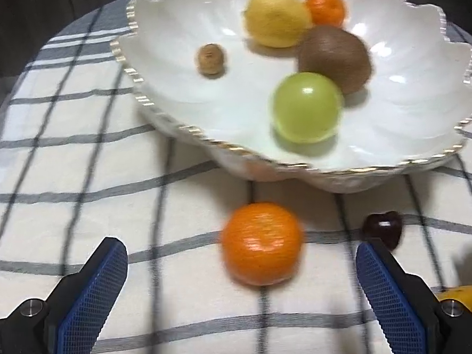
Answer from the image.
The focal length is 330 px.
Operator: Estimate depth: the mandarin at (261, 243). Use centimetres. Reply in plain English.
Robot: That's 16.0 centimeters.
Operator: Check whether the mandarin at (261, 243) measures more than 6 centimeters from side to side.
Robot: no
